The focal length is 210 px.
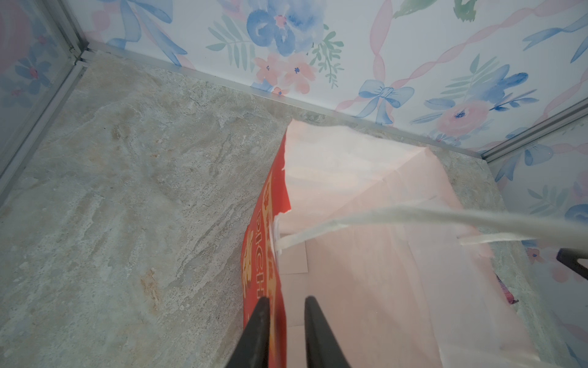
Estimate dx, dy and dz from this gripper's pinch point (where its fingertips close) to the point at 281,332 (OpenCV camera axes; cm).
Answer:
(-0.2, 0.3, -1.1)

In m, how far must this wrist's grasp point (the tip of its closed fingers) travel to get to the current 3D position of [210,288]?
0.260

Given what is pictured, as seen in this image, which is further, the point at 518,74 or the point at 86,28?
the point at 518,74

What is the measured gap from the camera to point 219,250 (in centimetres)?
33.2

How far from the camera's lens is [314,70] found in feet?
1.583

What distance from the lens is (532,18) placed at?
0.395 metres

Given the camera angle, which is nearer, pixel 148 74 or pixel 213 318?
pixel 213 318

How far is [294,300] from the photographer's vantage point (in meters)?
0.333

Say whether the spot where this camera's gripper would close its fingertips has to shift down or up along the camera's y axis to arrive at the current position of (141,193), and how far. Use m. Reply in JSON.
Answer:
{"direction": "up", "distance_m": 0.044}

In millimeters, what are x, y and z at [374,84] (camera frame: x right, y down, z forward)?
(212, -244, 513)

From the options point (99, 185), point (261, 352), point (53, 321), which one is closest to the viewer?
point (261, 352)

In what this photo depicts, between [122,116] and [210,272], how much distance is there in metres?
0.305

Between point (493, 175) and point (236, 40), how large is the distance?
0.923 m

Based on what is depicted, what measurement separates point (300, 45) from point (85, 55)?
0.425 meters

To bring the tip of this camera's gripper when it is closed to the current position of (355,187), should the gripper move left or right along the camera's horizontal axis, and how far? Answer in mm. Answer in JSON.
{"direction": "right", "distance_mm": 60}

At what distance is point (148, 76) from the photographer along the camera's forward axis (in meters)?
0.416

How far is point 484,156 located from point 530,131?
12.8 cm

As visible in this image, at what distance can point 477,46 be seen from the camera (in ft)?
1.433

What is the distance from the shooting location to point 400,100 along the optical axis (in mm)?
553

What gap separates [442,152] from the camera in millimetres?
638

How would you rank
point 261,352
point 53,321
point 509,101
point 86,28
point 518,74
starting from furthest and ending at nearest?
point 509,101 → point 518,74 → point 86,28 → point 53,321 → point 261,352

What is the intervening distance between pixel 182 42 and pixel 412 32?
1.550 ft

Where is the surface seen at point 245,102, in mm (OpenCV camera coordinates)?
(-101, -184, 469)

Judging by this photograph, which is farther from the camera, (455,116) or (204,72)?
(455,116)

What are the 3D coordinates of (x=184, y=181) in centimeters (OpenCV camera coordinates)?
(-18.4, -1.3, 35.8)

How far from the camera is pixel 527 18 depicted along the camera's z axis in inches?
15.54

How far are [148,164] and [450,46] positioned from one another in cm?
64.0
